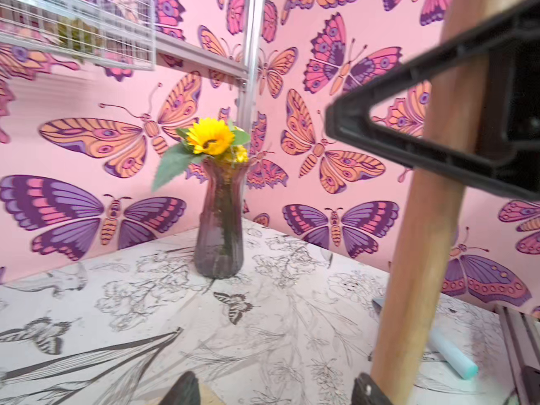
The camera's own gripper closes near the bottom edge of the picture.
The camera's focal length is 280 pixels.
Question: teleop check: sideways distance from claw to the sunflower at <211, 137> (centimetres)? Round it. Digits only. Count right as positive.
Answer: -10

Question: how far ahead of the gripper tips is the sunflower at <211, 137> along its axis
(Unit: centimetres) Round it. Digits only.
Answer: 40

